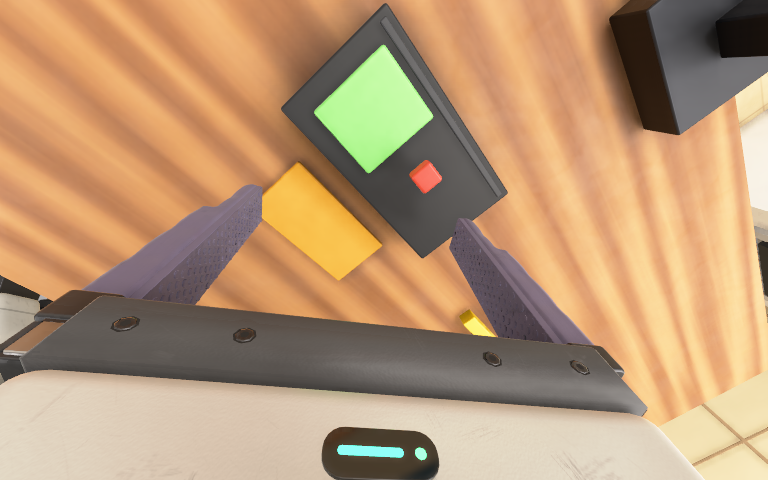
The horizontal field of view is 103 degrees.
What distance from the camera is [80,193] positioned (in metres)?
0.244

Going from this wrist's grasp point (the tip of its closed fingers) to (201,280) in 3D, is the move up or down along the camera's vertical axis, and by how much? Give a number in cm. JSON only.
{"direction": "down", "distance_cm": 3.0}

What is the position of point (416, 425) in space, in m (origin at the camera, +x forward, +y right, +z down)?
(0.056, 0.006, 0.034)

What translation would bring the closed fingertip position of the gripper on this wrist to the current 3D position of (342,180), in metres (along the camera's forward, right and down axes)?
(0.063, -0.021, -0.038)

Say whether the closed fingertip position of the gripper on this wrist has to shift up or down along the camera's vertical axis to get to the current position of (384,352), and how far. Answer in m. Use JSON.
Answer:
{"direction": "down", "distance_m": 0.040}

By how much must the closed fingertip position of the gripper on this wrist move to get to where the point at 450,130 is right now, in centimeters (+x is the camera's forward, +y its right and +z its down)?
(1.2, 6.2, -6.4)

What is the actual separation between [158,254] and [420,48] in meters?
0.221

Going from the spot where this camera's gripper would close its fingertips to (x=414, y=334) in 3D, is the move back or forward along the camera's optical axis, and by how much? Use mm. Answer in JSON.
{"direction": "back", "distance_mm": 128}

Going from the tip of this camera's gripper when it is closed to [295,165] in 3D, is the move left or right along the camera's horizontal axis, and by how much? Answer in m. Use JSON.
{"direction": "left", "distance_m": 0.058}

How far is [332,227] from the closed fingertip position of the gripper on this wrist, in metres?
0.083

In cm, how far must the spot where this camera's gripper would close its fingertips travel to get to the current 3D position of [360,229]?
8.1

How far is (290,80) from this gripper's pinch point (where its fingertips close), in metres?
0.120

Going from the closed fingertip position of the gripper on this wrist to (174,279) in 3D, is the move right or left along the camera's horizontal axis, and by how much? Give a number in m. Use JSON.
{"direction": "left", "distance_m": 0.056}

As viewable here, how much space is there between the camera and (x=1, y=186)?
0.766ft

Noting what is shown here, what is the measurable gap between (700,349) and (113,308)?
0.706 metres

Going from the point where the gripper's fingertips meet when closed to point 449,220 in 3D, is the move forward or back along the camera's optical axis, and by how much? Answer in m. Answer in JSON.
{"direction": "forward", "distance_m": 0.047}

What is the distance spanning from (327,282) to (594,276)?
0.316m

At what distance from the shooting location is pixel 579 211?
1.059ft

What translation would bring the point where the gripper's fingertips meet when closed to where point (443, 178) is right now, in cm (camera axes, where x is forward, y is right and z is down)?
(2.9, 6.1, -3.3)

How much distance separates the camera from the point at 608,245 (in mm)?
351
